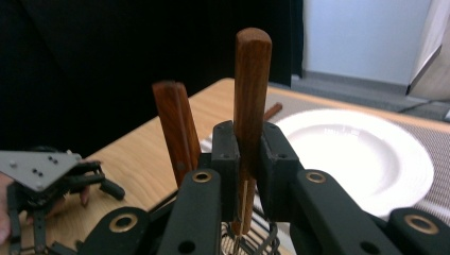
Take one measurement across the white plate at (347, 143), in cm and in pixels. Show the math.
Real size ≈ 20.2 cm
Edges: (304, 112), (422, 197)
Size in the image = √((422 - 304)² + (197 - 112)²) = 145 px
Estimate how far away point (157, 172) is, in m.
0.410
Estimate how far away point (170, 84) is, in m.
0.155
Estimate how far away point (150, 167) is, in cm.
42.7
